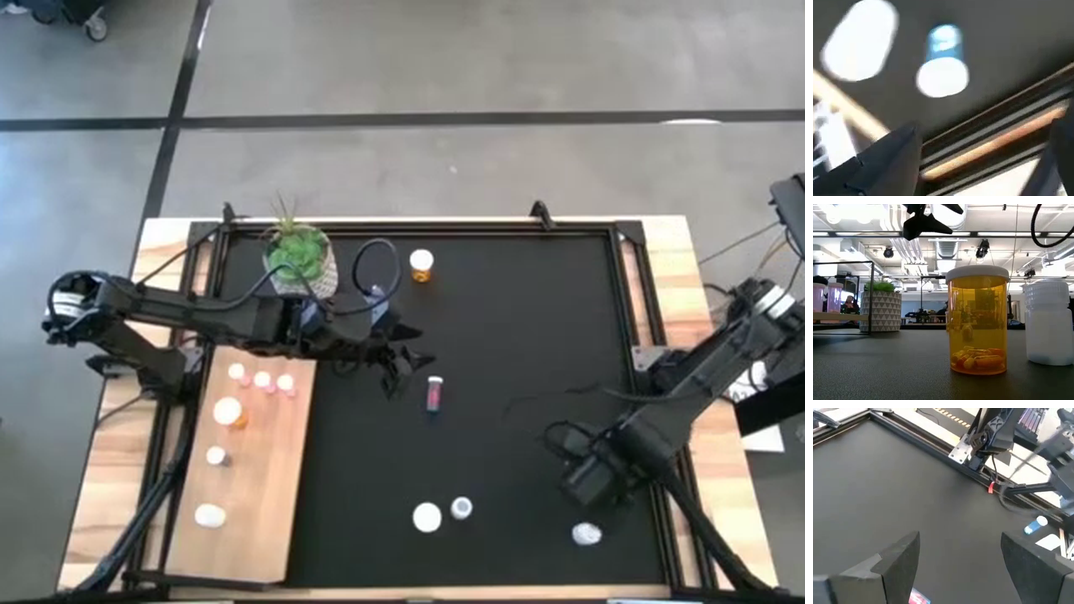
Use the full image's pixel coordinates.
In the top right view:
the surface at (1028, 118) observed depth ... 25.7 cm.
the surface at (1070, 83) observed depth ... 23.1 cm.
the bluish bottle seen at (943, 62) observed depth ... 17.6 cm.
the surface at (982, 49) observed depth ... 23.2 cm.
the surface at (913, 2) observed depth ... 20.9 cm.
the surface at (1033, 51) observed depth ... 23.2 cm.
